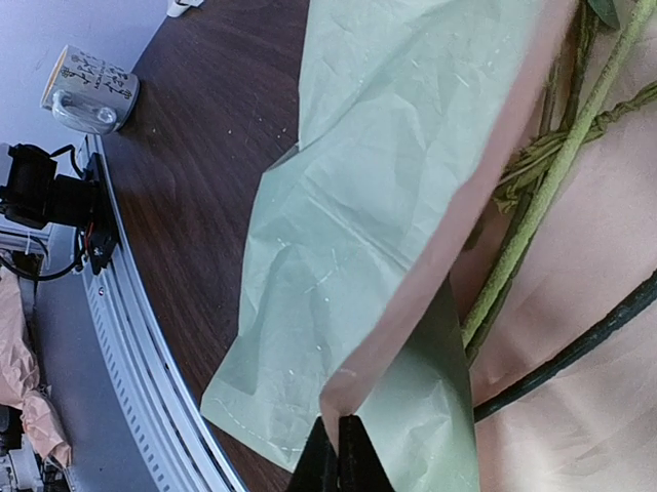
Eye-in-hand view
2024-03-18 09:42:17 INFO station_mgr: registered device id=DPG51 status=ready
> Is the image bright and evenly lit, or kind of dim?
It's somewhat dim, with a cool, bluish cast in places.
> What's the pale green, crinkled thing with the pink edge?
It looks like a sheet of wrapping paper around some plant stems.
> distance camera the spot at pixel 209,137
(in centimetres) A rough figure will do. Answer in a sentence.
The range from the camera to the spot at pixel 209,137 is 27 cm.
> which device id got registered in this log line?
DPG51
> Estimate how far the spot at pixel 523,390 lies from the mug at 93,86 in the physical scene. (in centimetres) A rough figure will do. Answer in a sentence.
The real-world distance between the mug at 93,86 and the spot at pixel 523,390 is approximately 49 cm.
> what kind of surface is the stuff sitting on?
A dark brown wood-look tabletop
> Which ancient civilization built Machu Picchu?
The Inca
